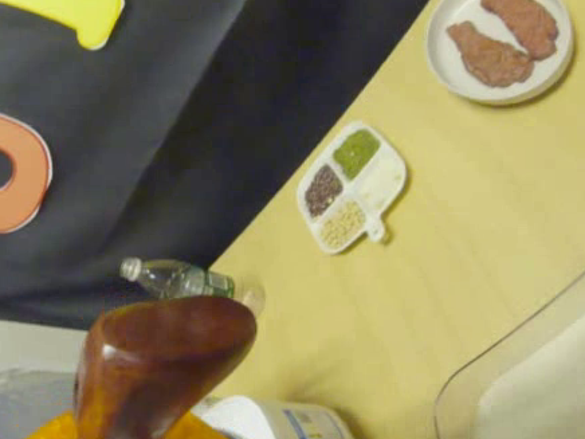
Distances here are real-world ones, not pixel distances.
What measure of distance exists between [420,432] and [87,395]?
1.279ft

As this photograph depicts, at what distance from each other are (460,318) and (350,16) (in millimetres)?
536

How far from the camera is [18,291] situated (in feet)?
2.418

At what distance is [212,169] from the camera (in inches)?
29.56

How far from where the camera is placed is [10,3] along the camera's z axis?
1.599 ft

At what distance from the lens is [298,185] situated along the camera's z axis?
693 mm

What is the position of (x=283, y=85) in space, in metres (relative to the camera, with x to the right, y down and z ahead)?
(0.000, -0.248, 0.694)

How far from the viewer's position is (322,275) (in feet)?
1.903

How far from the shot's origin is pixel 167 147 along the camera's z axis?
0.704m

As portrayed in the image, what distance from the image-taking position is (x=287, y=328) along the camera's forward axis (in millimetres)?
589

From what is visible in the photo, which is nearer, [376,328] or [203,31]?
[376,328]

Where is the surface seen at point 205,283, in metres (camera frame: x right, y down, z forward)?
(-0.114, 0.098, 0.567)

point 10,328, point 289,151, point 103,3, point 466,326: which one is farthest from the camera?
point 289,151

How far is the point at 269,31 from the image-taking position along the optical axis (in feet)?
2.076

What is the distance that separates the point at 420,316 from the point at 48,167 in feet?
2.112

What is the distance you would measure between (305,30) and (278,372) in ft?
1.898

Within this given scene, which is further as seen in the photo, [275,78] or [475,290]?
[275,78]
